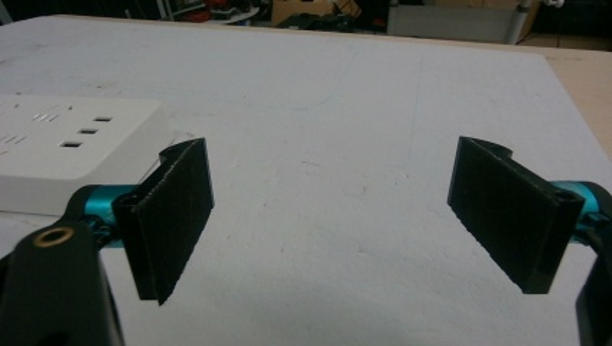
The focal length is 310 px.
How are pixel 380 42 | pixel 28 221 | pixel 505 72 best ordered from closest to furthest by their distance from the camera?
1. pixel 28 221
2. pixel 505 72
3. pixel 380 42

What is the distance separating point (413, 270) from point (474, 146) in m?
0.070

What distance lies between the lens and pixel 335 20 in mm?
1679

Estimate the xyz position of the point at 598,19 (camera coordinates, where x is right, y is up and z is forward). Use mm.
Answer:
(1718, 901, 1840)

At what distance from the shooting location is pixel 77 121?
0.645 feet

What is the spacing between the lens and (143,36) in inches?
17.51

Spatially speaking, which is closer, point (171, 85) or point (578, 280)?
point (578, 280)

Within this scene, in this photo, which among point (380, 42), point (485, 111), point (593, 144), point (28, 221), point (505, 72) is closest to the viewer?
point (28, 221)

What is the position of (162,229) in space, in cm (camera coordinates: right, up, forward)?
(-3.4, -1.4, 7.5)

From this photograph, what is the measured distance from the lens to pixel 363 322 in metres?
0.125

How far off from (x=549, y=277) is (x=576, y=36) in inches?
101.76

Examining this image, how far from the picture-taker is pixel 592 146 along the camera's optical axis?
21.0 centimetres

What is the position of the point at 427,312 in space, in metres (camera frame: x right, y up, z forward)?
(0.050, -0.057, 0.127)

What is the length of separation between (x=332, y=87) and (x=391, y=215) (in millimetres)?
163

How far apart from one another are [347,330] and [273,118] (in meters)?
0.170

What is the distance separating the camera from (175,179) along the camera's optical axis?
82 mm

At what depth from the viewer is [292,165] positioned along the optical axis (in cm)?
20.4

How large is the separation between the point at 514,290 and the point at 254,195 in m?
0.134

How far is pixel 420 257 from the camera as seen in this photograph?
0.483 ft

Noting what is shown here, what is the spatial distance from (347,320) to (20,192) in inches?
7.03

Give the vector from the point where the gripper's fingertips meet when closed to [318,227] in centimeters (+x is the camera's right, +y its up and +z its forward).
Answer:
(-0.2, -2.2, 5.1)

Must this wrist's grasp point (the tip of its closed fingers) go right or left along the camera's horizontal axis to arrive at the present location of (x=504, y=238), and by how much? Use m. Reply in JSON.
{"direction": "right", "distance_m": 0.044}

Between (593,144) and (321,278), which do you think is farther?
(593,144)

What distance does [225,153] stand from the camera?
216mm

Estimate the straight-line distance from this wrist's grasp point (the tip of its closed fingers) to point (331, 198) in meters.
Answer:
0.068

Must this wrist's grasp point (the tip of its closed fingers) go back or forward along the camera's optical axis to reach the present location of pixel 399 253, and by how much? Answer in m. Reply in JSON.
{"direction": "forward", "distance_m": 0.037}

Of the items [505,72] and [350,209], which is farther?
[505,72]
